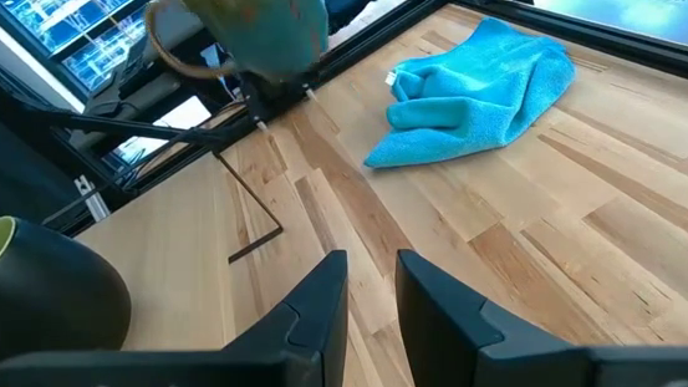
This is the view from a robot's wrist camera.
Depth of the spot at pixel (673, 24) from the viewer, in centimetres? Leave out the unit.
170.5
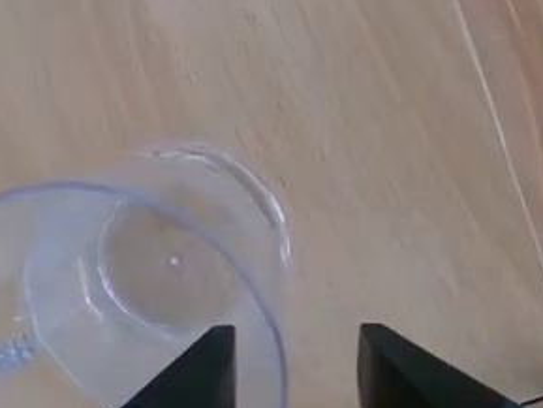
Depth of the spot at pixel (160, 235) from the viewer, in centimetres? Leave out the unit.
18.7
